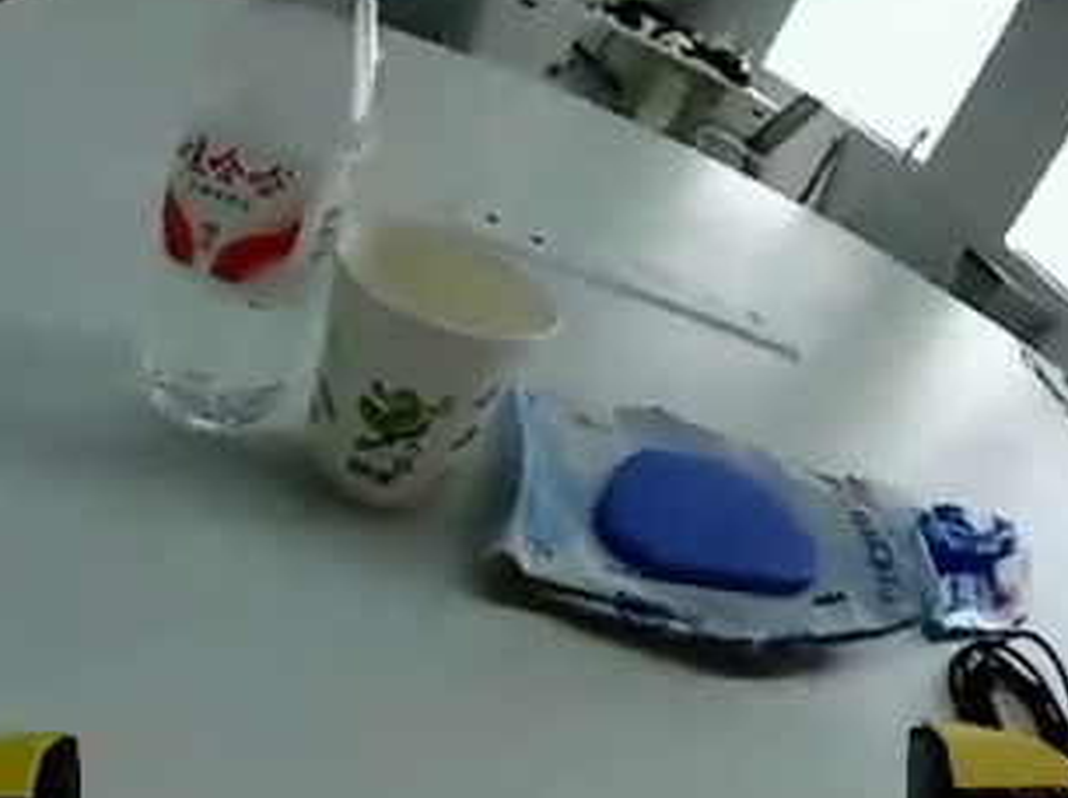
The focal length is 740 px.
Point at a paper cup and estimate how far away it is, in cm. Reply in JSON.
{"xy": [453, 369], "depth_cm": 21.8}
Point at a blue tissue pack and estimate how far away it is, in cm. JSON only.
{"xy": [656, 526], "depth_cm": 29.0}
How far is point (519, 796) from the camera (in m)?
0.19
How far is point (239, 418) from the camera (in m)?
0.24
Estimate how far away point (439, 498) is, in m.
0.27
